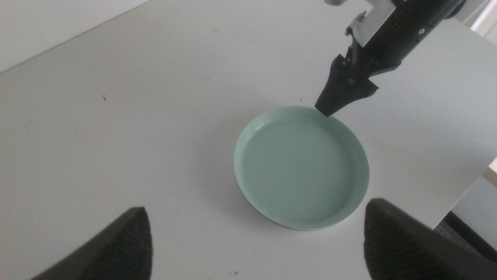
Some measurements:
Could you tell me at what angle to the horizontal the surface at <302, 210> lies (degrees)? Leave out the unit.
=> 5
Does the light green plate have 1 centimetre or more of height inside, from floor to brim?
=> yep
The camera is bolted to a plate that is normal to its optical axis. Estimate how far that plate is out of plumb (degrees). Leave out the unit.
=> 58
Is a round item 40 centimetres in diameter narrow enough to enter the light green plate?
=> nope
